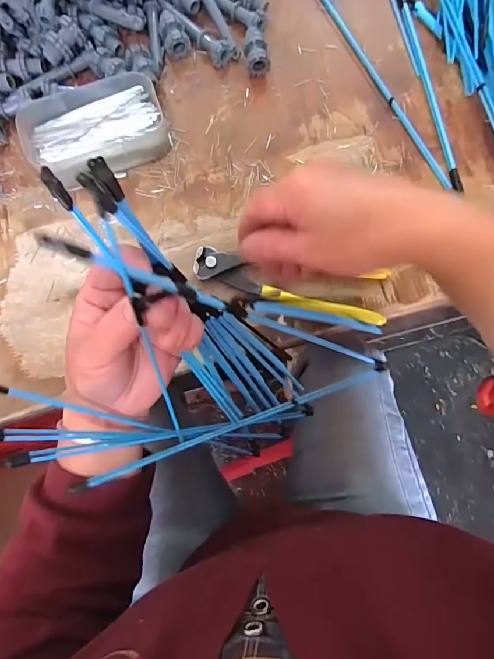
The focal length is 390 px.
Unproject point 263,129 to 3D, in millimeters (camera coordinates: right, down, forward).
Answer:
(15, -188, 365)

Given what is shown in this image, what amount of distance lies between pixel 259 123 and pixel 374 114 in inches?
4.30

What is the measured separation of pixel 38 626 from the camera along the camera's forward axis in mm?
251

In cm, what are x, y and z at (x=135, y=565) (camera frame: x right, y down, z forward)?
(-8.8, 18.6, 30.6)

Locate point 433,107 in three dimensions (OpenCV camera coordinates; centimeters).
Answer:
(17.5, -20.9, 36.5)

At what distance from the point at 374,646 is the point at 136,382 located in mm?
186

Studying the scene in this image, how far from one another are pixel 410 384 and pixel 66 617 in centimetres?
103.4

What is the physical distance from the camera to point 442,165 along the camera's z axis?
1.169 feet

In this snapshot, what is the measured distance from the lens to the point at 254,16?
1.192 ft

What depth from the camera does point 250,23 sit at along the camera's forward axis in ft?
1.201

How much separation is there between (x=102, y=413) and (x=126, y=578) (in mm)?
142

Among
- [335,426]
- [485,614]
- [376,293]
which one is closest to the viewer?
[485,614]

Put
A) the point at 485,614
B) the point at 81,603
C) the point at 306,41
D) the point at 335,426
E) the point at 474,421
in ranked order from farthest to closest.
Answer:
1. the point at 474,421
2. the point at 335,426
3. the point at 306,41
4. the point at 81,603
5. the point at 485,614

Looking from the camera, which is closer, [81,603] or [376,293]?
[81,603]

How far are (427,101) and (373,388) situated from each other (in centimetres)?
30.0

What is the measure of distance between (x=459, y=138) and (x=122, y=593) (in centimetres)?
48.8

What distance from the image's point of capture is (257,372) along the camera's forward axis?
1.110 feet

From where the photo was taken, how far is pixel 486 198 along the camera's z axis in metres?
0.351

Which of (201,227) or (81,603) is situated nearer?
(81,603)

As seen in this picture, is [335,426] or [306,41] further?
[335,426]

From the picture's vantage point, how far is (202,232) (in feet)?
1.140

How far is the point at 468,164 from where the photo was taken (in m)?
0.360

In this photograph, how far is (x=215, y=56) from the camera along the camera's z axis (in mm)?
364
